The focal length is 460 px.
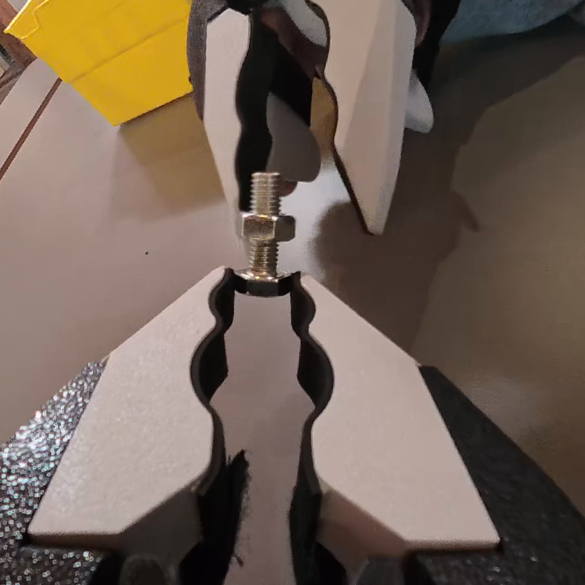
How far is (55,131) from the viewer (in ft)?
1.620

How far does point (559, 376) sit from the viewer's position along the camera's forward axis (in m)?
0.139

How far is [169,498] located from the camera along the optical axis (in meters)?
0.065

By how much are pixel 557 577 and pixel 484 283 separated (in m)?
0.119

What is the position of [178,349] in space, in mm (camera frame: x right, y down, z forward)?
(-25, 13, 96)

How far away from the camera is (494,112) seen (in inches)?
8.42

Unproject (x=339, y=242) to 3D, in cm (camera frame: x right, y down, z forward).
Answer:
(2.0, -2.1, 20.9)

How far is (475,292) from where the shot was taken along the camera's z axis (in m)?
0.167

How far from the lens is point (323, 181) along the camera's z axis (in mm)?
240

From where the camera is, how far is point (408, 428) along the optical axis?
8.1 centimetres

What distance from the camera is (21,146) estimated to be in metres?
0.529

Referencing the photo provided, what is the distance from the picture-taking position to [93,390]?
0.084m

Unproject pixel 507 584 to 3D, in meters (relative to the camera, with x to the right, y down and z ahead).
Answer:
(0.027, 0.038, 0.058)

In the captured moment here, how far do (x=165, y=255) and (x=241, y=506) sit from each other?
6.21 inches
